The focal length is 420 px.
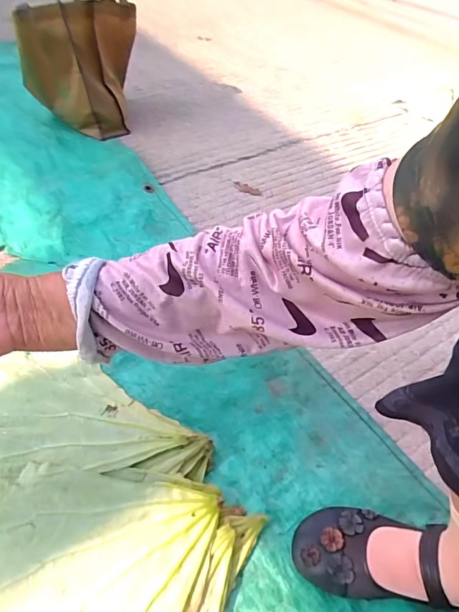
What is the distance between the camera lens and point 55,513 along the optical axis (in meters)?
0.450

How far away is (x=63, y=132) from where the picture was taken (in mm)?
1069

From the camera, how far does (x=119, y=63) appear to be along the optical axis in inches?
41.72

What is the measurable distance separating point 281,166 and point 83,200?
0.501m

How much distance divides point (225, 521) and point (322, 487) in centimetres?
13.1

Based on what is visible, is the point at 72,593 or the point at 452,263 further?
the point at 72,593

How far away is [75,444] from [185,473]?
0.456 ft

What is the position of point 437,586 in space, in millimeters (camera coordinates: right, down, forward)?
(204, 276, 419)

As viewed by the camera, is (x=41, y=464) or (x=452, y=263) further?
(x=41, y=464)

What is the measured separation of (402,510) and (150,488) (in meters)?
0.304

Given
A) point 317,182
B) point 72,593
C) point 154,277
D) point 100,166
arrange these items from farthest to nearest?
point 317,182 → point 100,166 → point 72,593 → point 154,277

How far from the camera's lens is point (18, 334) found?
0.320 m

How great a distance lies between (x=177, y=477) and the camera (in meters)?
0.486

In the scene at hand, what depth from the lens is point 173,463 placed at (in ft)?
1.623

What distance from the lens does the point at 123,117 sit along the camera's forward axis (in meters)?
1.097

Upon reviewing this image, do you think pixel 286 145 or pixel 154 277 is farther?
pixel 286 145

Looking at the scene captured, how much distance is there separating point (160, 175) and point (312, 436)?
682mm

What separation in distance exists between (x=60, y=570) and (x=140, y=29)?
80.30 inches

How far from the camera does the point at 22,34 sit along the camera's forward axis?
91.8cm

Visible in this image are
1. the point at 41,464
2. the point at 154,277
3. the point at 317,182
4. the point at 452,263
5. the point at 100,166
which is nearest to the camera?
the point at 452,263

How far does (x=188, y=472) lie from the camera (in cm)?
49.4

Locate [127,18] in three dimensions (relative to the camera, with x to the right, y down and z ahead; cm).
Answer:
(-25.0, -70.3, 101.2)

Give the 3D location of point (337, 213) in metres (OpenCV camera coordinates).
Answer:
(0.065, -0.056, 0.252)
